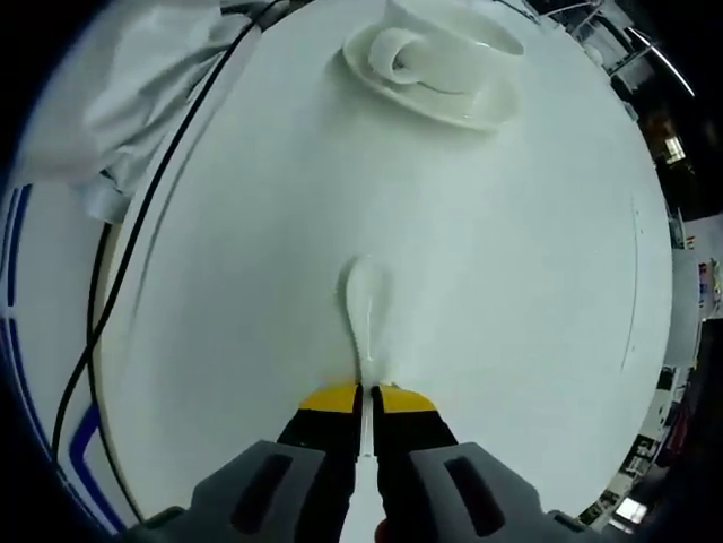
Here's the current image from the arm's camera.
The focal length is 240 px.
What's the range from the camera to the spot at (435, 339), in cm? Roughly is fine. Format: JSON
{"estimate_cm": 14}
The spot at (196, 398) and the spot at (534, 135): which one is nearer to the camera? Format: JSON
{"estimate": "spot at (196, 398)"}
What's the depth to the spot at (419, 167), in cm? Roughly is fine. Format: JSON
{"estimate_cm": 14}
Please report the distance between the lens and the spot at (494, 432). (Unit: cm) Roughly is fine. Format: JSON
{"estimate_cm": 14}
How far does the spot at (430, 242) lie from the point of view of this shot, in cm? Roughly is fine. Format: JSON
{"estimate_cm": 14}
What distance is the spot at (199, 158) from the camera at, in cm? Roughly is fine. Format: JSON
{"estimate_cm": 13}
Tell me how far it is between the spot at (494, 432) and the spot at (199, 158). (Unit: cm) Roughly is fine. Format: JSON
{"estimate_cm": 30}
